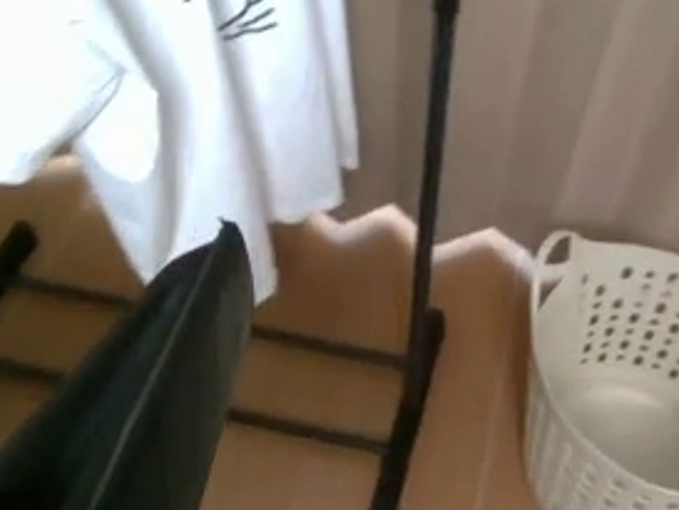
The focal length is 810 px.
What's the distance to the spot at pixel (379,299) from the camera position? 147cm
Say the depth of the spot at pixel (628,361). 128cm
What's the z-distance of the spot at pixel (471,508) from the camera? 119cm
Say whether the spot at pixel (473,240) sits closer to the lens than the spot at pixel (615,170) does. nope
How far is it from the spot at pixel (471,508) over to the spot at pixel (379,299)? 43cm
